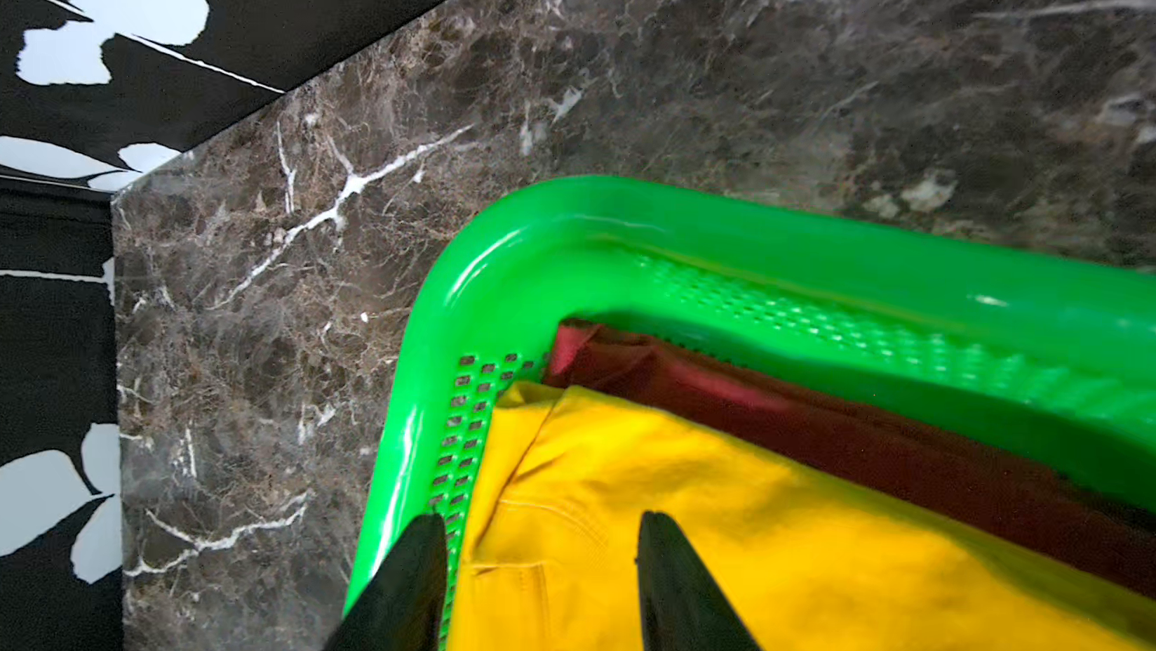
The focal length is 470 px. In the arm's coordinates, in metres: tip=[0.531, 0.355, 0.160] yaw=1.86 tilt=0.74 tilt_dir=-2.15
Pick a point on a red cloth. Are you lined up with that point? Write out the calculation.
Red cloth: pixel (997, 491)
Spot straight below the gripper: (666, 425)
Offset right in the picture ≈ 0.097 m
Offset up in the picture ≈ -0.011 m
Picture right, in the arm's axes = (cos(yaw), sin(yaw)) = (cos(1.86), sin(1.86)) = (-0.285, 0.958)
Picture up, in the arm's axes = (-sin(yaw), cos(yaw)) = (-0.958, -0.285)
Move = offset right × picture right + offset up × picture up = 0.097 × (-0.285, 0.958) + (-0.011) × (-0.958, -0.285) = (-0.017, 0.096) m
Goal = tip + move = (0.531, 0.355) + (-0.017, 0.096) = (0.514, 0.451) m
Distance to move = √((-0.017)² + 0.096²) = 0.097 m
Lined up (within 0.02 m)? 0.097 ≥ 0.02, so no
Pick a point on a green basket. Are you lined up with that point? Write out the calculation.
Green basket: pixel (1048, 357)
Spot straight below the gripper: (666, 425)
Offset right in the picture ≈ 0.089 m
Offset up in the picture ≈ 0.034 m
Picture right, in the arm's axes = (cos(yaw), sin(yaw)) = (cos(1.86), sin(1.86)) = (-0.285, 0.958)
Picture up, in the arm's axes = (-sin(yaw), cos(yaw)) = (-0.958, -0.285)
Move = offset right × picture right + offset up × picture up = 0.089 × (-0.285, 0.958) + 0.034 × (-0.958, -0.285) = (-0.058, 0.076) m
Goal = tip + move = (0.531, 0.355) + (-0.058, 0.076) = (0.473, 0.431) m
Distance to move = √((-0.058)² + 0.076²) = 0.096 m
Lined up (within 0.02 m)? 0.096 ≥ 0.02, so no
